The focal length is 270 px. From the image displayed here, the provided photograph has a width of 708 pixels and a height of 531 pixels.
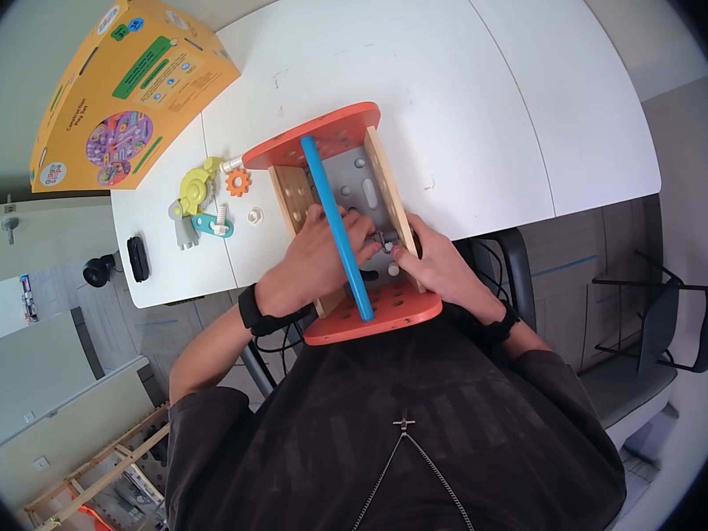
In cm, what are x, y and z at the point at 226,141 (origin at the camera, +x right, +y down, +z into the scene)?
(-24.5, -24.0, 44.6)

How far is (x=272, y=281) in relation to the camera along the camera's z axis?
1.010 feet

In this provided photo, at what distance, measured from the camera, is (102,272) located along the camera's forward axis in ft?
4.550

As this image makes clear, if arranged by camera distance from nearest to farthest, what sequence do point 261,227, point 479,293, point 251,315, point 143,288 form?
point 251,315 < point 479,293 < point 261,227 < point 143,288

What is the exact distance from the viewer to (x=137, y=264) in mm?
530

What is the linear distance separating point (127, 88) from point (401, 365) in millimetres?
600

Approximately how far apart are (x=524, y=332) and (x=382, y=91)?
433 mm

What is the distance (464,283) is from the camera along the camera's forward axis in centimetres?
32.8

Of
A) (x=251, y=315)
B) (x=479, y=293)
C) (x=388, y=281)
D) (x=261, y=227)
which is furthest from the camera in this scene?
(x=261, y=227)

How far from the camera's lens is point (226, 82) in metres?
0.409

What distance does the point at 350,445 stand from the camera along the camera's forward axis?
222 millimetres

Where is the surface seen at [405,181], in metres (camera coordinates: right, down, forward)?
(0.082, -0.132, 0.413)

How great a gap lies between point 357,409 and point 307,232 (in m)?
0.223

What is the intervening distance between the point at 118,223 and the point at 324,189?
0.673 metres

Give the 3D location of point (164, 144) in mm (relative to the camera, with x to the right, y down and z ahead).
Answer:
(-415, -267, 446)

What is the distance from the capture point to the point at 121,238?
1.801 ft

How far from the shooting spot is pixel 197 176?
0.430m

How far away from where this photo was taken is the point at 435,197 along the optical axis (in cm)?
40.9

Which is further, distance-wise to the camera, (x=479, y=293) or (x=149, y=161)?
(x=149, y=161)

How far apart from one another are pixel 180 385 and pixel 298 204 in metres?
0.313

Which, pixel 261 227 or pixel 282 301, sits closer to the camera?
pixel 282 301

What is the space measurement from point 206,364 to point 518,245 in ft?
1.642

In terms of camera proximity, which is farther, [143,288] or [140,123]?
[143,288]
